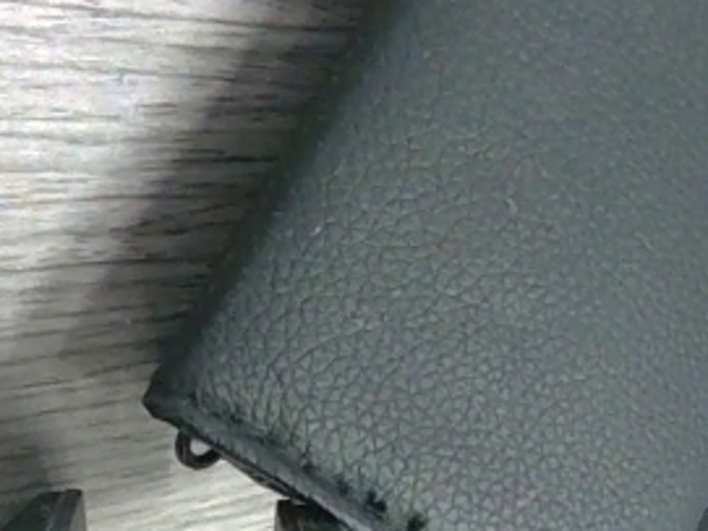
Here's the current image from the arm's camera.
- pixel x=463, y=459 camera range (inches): 6
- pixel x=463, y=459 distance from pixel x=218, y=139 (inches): 2
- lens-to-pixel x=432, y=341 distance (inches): 6
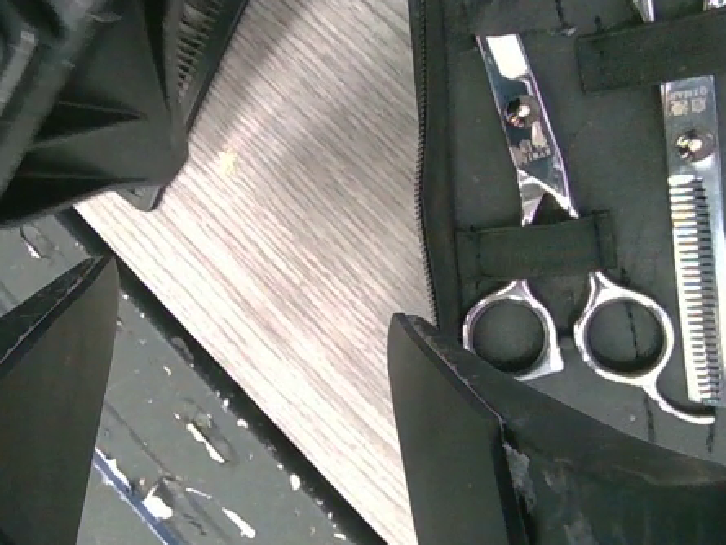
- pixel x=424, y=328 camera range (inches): 5
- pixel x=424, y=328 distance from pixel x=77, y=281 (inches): 3
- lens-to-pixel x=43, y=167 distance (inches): 6
